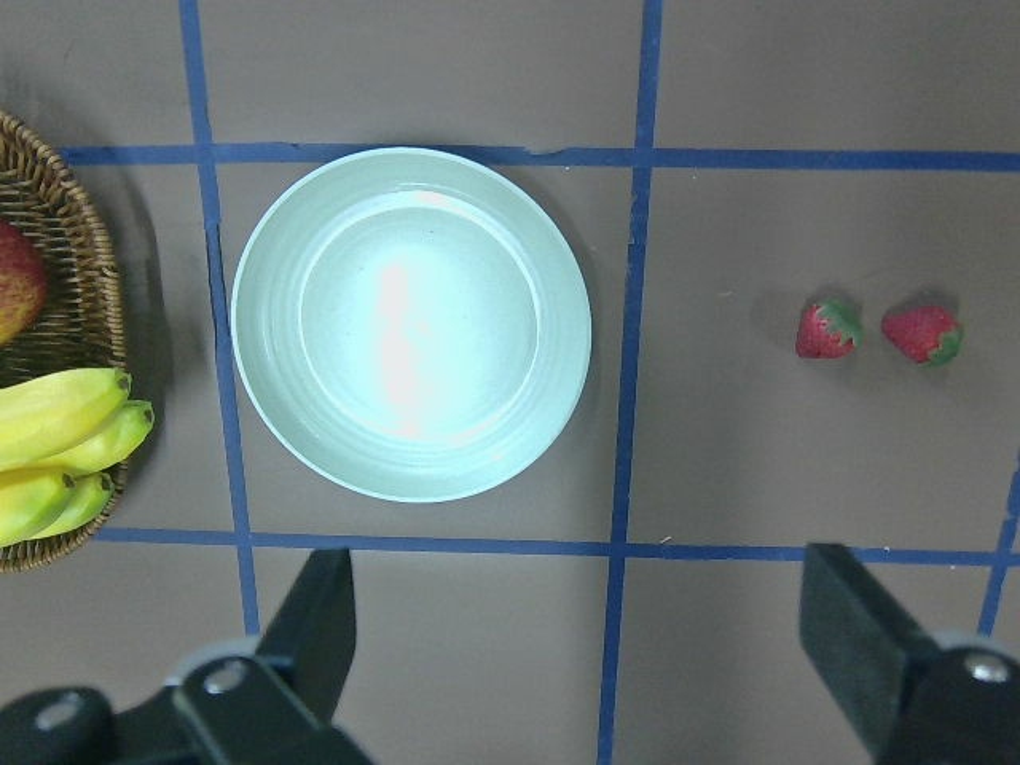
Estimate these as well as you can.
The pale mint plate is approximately 20 cm in width.
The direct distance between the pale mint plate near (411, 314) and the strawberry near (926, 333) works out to 28 cm.
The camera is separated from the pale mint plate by 42 cm.
